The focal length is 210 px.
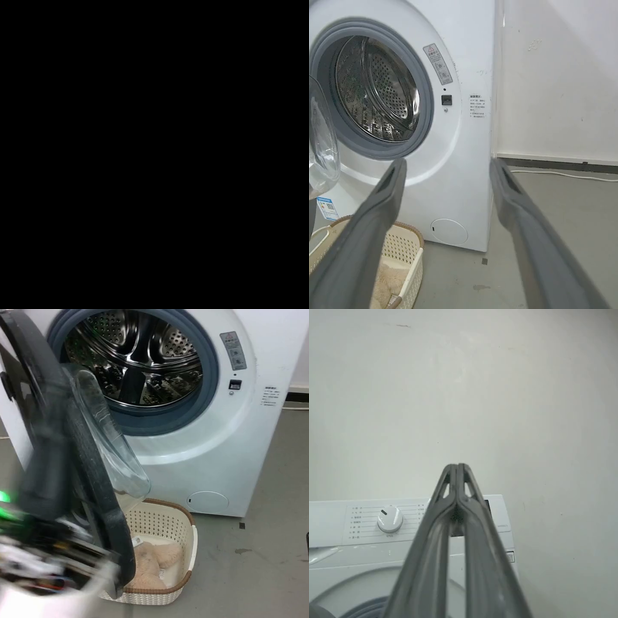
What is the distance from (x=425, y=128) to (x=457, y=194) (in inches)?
7.41

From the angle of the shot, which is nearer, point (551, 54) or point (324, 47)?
point (324, 47)

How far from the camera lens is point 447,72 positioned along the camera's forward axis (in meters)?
0.421

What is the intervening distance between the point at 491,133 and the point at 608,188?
751 mm

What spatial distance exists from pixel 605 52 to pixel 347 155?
0.953 metres

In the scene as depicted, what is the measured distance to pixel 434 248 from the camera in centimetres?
68.2

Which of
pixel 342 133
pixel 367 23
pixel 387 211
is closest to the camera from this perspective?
pixel 387 211

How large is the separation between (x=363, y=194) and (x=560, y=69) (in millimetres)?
849

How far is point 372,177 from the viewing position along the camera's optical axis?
60.2cm

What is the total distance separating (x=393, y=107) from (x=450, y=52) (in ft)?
1.877

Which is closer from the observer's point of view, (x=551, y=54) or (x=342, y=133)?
(x=342, y=133)

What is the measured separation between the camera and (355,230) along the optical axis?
0.068m

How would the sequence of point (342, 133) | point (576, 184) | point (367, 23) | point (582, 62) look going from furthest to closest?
point (576, 184), point (582, 62), point (342, 133), point (367, 23)

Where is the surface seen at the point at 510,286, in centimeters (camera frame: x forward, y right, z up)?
(58.6, 12.8, -35.7)

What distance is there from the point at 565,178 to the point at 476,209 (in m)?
0.620

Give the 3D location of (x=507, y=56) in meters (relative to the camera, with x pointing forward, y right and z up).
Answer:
(0.858, 0.174, 0.393)

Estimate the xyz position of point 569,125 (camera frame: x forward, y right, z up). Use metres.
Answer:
(0.948, 0.452, 0.125)

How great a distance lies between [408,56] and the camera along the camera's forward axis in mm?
418

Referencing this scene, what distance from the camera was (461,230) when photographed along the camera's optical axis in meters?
0.611

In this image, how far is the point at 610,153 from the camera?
972mm

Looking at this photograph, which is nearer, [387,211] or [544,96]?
[387,211]

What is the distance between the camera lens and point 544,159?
41.01 inches

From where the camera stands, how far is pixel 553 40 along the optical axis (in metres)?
0.807
